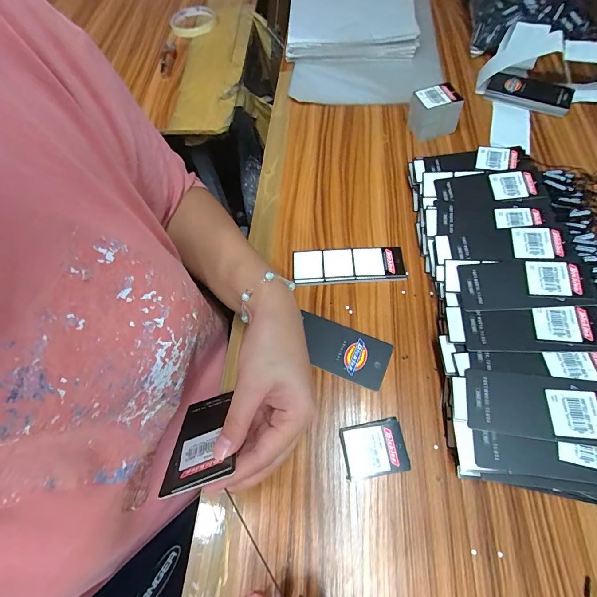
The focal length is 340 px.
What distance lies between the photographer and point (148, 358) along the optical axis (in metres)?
0.221

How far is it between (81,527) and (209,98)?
567 millimetres

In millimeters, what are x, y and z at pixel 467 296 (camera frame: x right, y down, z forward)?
(159, -2, 315)

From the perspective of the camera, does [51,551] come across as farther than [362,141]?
No

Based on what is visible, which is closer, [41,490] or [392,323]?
[41,490]

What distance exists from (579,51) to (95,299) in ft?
2.077

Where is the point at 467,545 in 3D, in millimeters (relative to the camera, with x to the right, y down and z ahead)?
(126, 185, 251)

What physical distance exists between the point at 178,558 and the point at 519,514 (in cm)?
32.0

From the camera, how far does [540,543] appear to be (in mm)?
251

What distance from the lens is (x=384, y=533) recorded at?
258 mm

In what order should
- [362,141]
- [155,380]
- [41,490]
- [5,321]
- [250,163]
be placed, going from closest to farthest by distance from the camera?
1. [5,321]
2. [41,490]
3. [155,380]
4. [362,141]
5. [250,163]

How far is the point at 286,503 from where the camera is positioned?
271 mm

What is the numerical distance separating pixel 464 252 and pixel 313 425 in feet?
0.731

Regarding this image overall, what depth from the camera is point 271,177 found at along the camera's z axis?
445mm

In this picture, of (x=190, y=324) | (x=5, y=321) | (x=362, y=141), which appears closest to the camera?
(x=5, y=321)

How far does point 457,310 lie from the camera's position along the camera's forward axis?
0.312m

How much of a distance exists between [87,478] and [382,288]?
0.291 metres

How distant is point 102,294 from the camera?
7.69 inches

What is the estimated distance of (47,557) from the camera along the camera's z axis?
177 mm

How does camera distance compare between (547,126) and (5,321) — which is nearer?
(5,321)

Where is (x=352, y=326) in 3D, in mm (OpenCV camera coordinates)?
(55, 28, 339)

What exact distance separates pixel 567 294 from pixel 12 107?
1.326ft

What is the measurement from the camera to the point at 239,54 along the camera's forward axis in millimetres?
579
